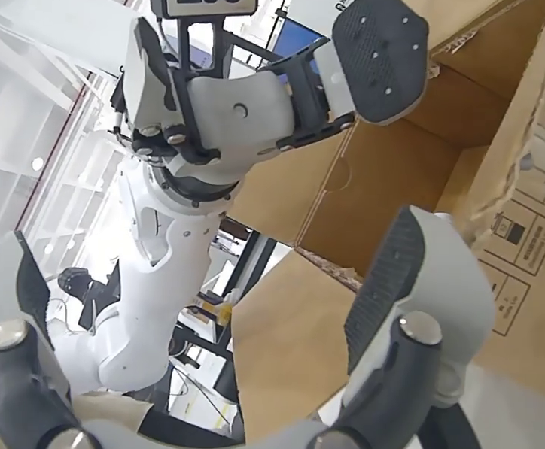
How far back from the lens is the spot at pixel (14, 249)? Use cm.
That's 9.5 cm.
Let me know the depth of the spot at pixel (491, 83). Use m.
Approximately 0.360 m.
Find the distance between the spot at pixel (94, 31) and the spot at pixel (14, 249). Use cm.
That's roughly 435.7 cm.
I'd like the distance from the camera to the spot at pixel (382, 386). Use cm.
The spot at pixel (382, 386) sits about 7.1 cm away.
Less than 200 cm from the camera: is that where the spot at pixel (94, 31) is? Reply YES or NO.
NO
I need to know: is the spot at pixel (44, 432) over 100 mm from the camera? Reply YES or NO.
NO
